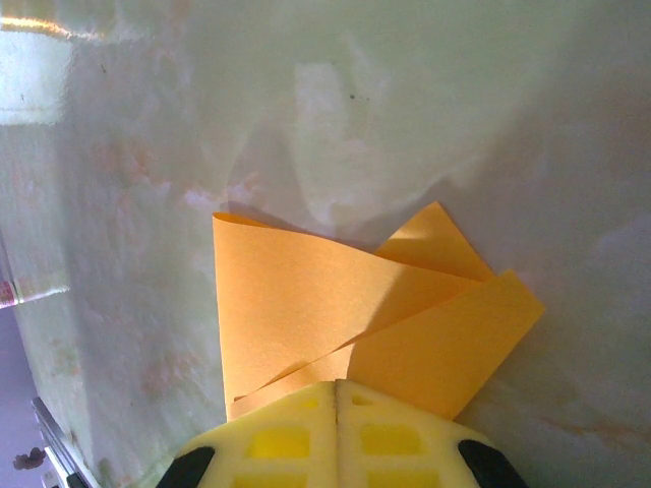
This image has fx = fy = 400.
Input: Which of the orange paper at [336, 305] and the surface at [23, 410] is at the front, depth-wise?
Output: Measured from the camera, the closer of the orange paper at [336, 305] and the surface at [23, 410] is the orange paper at [336, 305].
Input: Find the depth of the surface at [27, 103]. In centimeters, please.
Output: Along the camera's viewing axis, the surface at [27, 103] is 23.4 cm out.
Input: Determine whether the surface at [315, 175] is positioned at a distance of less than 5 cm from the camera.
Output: no
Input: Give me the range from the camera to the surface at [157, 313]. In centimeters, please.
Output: The surface at [157, 313] is at a depth of 16.6 cm.
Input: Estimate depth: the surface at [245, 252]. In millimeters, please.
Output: The camera sees the surface at [245, 252] at a depth of 105 mm.
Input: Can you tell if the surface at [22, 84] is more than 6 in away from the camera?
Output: yes
